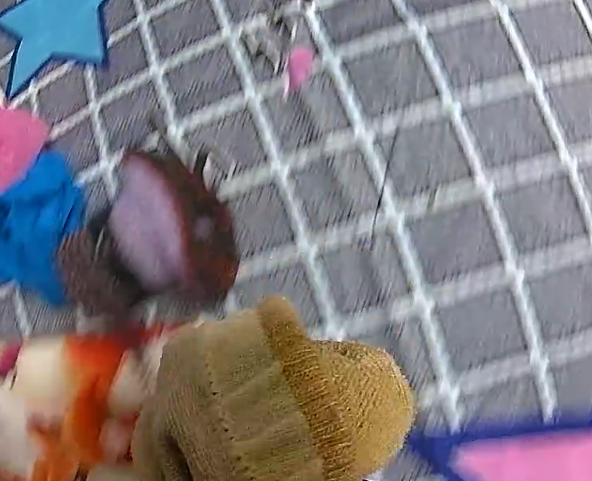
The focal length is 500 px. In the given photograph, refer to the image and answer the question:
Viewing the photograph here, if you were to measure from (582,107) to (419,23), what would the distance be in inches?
3.30

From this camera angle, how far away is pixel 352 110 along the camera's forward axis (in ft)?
0.709

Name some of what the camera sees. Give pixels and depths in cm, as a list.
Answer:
- rolled tan sock (272, 419): 7.6 cm

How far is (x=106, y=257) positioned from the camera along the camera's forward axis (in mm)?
189

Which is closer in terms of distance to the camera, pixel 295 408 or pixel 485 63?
pixel 295 408

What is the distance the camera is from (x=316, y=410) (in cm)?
7.7

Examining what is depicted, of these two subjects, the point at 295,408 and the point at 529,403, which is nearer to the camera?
the point at 295,408

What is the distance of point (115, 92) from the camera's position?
24.7 centimetres

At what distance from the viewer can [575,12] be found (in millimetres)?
196

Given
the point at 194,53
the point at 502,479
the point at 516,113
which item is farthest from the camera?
the point at 194,53

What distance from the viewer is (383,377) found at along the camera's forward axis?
0.088m

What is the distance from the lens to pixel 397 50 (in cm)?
21.4

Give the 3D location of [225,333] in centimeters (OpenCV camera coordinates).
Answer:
(-1.3, 1.7, 9.0)

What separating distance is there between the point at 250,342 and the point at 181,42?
0.204m

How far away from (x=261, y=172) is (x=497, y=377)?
0.446ft

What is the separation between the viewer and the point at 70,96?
25.5 cm

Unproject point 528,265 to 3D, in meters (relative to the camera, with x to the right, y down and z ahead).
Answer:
(0.098, 0.008, 0.192)

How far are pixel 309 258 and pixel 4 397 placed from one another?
5.65 inches
